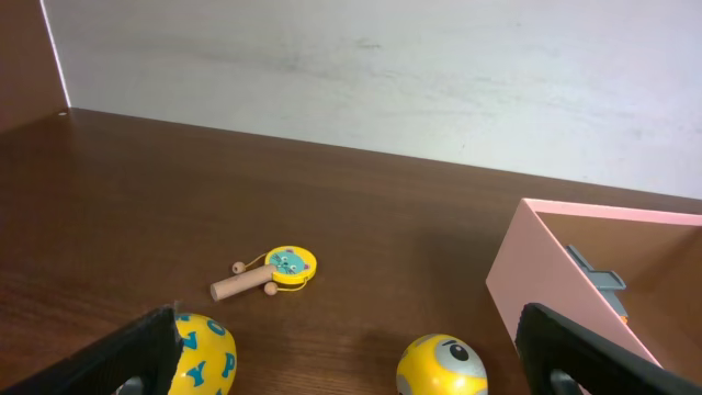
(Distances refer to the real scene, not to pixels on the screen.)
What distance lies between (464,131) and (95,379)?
0.60 meters

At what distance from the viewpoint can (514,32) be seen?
0.51 meters

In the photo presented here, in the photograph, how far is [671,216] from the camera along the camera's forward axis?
1.082ft

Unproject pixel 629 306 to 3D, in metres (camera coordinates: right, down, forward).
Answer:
(0.283, 0.111, 0.360)

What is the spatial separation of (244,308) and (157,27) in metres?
0.49

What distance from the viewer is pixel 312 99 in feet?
1.93

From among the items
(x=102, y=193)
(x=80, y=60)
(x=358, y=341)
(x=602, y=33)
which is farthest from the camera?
(x=80, y=60)

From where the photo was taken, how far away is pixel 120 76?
59.9cm

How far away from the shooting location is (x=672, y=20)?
1.610 feet

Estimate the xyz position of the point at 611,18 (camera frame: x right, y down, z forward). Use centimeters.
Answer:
(36.4, -25.4, 49.5)

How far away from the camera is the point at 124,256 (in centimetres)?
33.9

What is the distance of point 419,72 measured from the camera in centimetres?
55.4

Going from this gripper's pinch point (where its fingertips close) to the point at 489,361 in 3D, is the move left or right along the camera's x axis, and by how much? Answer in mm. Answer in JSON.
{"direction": "right", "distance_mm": 113}

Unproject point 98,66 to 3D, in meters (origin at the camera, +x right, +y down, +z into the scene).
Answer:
(-0.430, -0.223, 0.595)

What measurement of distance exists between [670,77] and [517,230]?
1.424 ft

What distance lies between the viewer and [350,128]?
60.9cm

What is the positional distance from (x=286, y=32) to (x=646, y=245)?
20.73 inches

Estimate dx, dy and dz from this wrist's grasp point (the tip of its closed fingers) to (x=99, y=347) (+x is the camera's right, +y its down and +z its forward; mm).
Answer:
(-49, -4, -26)

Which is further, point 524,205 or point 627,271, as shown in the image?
point 627,271

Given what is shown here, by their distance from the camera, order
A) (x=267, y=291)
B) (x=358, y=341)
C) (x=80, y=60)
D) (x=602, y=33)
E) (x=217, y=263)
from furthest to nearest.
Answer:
(x=80, y=60), (x=602, y=33), (x=217, y=263), (x=267, y=291), (x=358, y=341)

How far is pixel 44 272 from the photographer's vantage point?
311 millimetres

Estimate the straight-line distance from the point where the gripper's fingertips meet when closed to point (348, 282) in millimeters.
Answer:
256

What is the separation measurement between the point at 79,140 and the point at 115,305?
0.36 m

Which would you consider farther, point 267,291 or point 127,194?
point 127,194

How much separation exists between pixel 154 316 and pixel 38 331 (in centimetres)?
26.7

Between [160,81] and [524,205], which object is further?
[160,81]

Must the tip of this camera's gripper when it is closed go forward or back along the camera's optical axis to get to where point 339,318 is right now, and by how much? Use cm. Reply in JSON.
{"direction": "forward", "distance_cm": 21.2}
